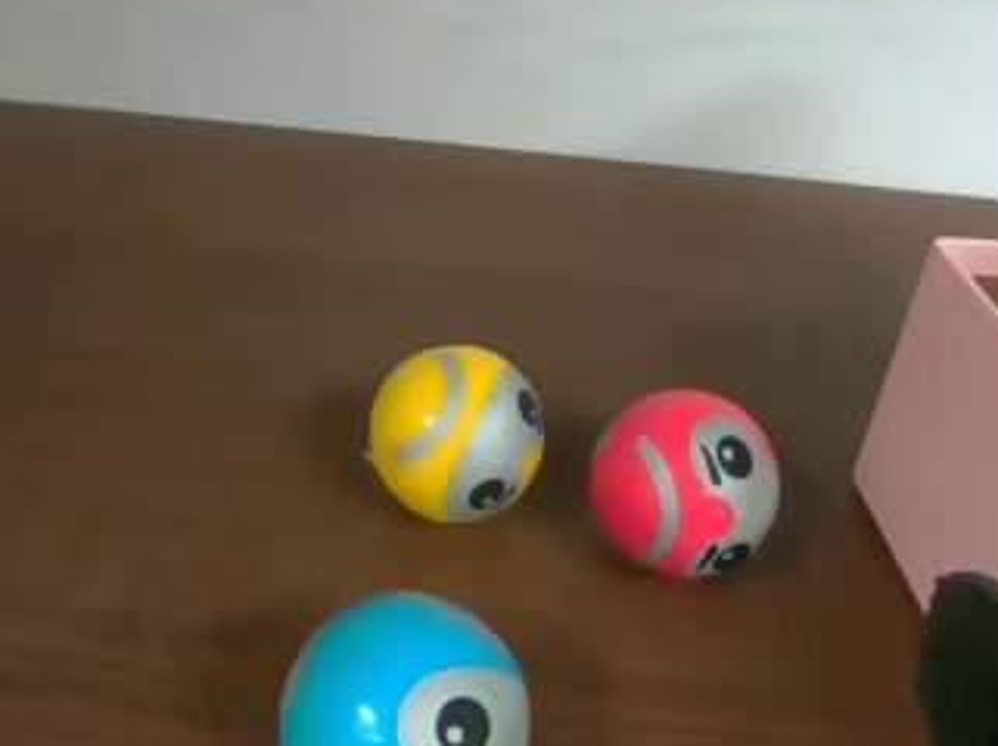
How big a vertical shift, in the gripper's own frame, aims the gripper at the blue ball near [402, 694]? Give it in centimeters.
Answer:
Down by 10.7 cm
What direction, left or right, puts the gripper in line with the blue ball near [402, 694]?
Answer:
Left
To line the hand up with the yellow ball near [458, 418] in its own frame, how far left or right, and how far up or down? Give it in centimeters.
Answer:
Right by 0.2 cm / down by 10.9 cm
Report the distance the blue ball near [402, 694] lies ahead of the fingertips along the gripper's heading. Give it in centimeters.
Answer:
Roughly 8.7 cm
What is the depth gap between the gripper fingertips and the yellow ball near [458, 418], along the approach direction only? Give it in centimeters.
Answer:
Roughly 19.8 cm
